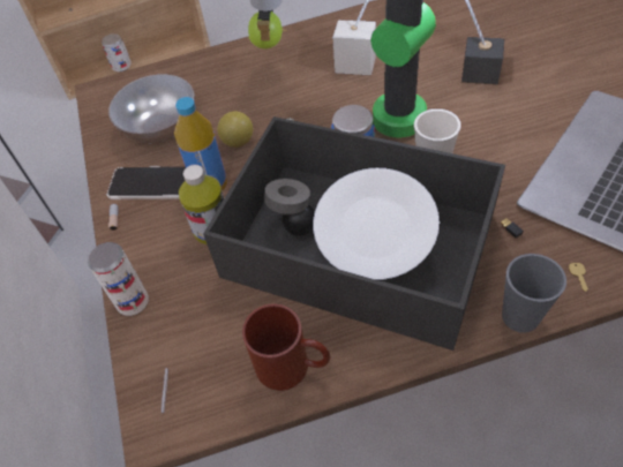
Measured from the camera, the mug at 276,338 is 0.901 m away.
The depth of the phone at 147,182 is 1.120 m.
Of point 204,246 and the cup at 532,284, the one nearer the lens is the cup at 532,284.
